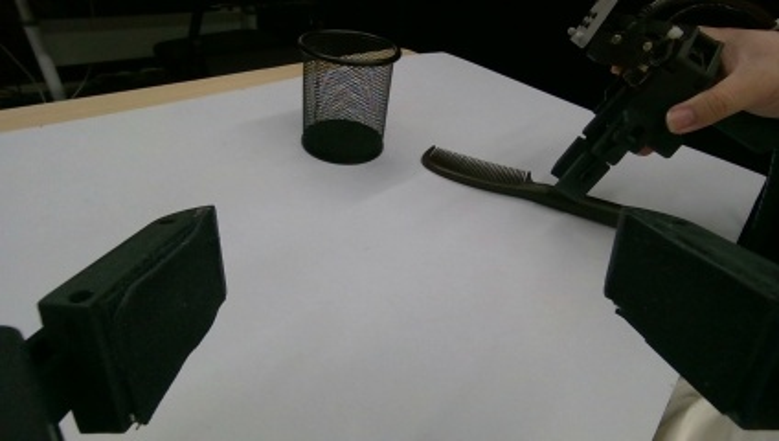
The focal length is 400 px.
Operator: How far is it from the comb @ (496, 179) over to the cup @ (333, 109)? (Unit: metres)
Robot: 0.167 m
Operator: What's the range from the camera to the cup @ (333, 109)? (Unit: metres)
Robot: 0.348 m
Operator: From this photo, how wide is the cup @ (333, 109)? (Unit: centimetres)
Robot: 7.5 cm
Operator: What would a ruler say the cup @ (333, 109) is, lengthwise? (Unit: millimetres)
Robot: 125 mm
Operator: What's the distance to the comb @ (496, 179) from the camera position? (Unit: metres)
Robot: 0.384 m
